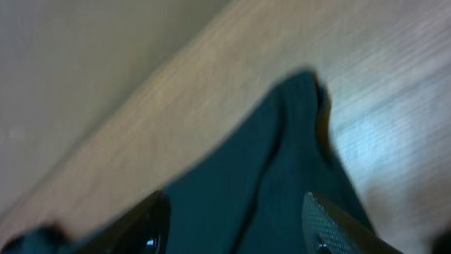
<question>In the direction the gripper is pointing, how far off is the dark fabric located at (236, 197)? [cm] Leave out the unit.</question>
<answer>10.2</answer>
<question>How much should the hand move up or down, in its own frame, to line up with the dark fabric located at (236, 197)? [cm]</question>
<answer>down by 9.2</answer>
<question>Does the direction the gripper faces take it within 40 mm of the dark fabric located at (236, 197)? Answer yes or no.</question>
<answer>no</answer>
